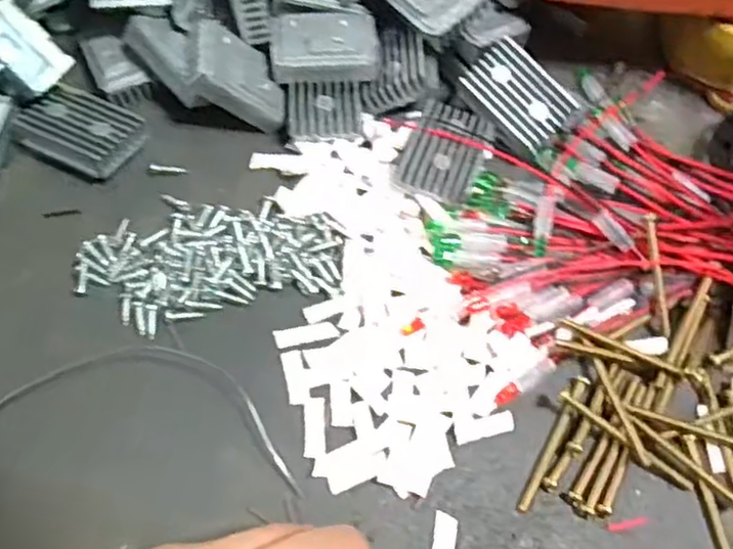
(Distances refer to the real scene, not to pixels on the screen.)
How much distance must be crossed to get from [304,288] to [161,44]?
124 millimetres

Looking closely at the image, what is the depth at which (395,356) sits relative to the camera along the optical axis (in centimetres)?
26.8

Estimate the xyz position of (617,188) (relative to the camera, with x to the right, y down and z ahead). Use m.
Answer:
(0.108, -0.037, 0.297)

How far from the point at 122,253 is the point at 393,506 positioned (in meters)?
0.15

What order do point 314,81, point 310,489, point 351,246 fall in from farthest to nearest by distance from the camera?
point 314,81 > point 351,246 > point 310,489

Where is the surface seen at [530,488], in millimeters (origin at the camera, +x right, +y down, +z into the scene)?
(59, 77, 245)

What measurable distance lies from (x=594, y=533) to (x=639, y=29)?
25.3cm

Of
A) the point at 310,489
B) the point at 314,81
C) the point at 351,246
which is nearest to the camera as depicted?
the point at 310,489

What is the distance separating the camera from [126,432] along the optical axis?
25.7cm

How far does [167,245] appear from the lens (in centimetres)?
29.0

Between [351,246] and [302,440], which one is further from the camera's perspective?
[351,246]

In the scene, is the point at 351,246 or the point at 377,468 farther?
the point at 351,246

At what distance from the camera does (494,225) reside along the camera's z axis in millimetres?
282

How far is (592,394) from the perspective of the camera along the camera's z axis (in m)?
0.26

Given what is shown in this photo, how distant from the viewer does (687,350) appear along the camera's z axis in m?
0.26

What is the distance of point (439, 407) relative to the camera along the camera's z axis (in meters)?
0.26

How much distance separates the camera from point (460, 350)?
26.9cm

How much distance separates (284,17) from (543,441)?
8.50 inches

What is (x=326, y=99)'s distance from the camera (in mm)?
312

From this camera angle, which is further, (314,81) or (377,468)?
(314,81)

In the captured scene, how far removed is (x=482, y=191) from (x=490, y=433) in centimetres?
10.4

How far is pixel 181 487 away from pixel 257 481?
2.7 centimetres

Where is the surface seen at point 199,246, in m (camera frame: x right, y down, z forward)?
(-0.067, -0.011, 0.287)
